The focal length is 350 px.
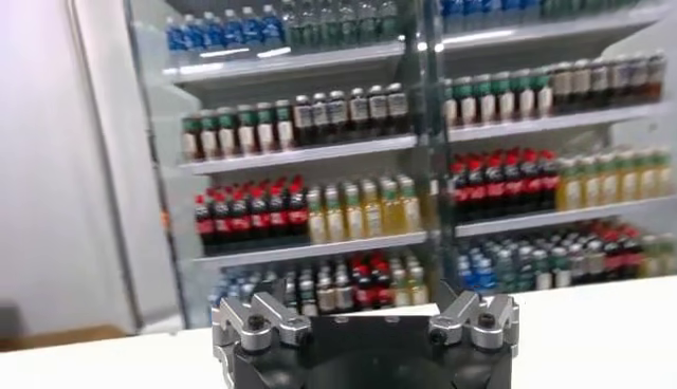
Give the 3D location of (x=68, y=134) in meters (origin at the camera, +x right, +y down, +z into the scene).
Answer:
(-1.485, -0.358, 1.897)

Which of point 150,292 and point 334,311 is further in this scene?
point 150,292

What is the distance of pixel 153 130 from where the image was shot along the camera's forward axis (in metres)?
1.204

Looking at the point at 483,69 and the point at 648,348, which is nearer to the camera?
the point at 648,348

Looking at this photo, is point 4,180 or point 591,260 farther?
point 4,180

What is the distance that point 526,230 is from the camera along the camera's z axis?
157.3cm

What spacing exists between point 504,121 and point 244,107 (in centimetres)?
98.5

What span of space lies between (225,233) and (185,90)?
601mm

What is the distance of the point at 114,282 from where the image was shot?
2014 mm

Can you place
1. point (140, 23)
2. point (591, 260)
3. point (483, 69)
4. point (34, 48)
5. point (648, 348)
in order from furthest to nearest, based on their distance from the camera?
point (34, 48) → point (483, 69) → point (591, 260) → point (140, 23) → point (648, 348)

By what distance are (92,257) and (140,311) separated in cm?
41.2

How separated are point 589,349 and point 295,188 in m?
1.057

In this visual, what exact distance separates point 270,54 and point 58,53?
136.9 cm

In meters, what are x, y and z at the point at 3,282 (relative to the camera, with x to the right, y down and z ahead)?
(-1.928, 0.475, 1.994)

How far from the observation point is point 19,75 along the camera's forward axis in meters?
1.847

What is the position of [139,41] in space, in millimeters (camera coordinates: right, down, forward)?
(-665, -527, 1151)

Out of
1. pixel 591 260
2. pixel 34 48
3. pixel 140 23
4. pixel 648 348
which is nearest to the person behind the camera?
pixel 648 348

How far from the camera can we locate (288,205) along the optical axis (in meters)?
1.339

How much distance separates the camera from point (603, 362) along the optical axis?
0.420 meters

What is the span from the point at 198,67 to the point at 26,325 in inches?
76.58

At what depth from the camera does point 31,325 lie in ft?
6.694

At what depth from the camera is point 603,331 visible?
0.477 m

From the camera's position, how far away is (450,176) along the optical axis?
121.4 cm
